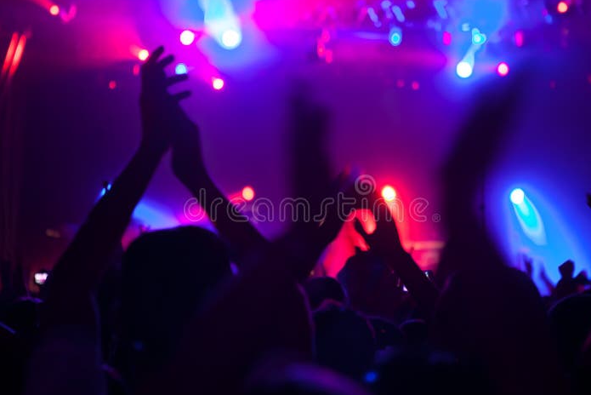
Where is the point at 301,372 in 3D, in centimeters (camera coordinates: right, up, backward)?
(1, -21, -76)

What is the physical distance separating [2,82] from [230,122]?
4563mm

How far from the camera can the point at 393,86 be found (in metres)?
12.6

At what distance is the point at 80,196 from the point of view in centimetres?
1180

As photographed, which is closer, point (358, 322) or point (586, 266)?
point (358, 322)

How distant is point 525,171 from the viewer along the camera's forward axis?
12.1 m

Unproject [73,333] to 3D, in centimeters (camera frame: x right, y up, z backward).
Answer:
(-45, -27, -129)

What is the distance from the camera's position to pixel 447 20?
395 inches

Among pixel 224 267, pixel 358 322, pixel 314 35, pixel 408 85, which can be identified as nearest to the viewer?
pixel 224 267

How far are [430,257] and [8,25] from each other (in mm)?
8988

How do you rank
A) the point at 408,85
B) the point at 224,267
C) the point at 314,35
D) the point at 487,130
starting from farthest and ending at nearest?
the point at 487,130 > the point at 408,85 > the point at 314,35 > the point at 224,267

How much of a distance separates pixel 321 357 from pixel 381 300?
5.21 ft

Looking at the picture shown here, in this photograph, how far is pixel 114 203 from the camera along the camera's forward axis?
4.33ft

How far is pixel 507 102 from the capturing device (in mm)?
11930

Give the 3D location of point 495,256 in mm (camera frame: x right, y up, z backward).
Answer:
(472, -140, -1486)

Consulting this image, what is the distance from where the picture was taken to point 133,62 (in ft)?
38.1

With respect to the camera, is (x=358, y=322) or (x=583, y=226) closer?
(x=358, y=322)

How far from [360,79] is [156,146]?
37.8ft

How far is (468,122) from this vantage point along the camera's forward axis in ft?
41.5

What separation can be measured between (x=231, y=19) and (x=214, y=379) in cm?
1020

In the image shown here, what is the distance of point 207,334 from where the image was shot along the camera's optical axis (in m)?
0.91

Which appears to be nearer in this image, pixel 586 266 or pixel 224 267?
pixel 224 267

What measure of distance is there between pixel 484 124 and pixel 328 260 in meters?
4.83
